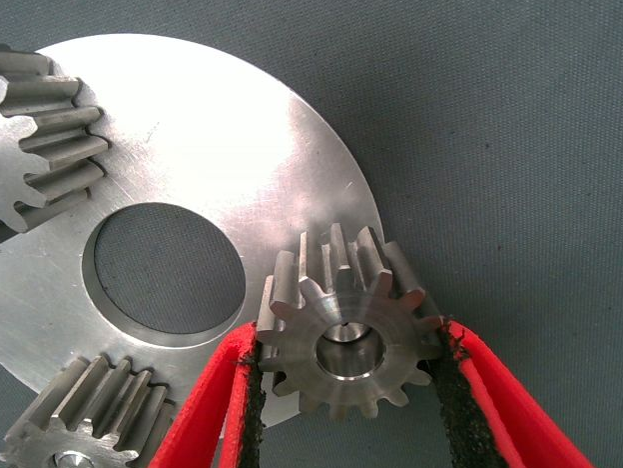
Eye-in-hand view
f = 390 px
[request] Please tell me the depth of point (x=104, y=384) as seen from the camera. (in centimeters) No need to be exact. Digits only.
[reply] 12
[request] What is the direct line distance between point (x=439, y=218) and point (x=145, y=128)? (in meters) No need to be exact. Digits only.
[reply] 0.09
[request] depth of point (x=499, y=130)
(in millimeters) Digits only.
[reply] 110
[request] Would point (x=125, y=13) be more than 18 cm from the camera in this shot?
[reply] no
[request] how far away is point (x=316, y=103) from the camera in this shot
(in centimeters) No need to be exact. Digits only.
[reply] 11
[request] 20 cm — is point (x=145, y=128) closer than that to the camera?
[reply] yes
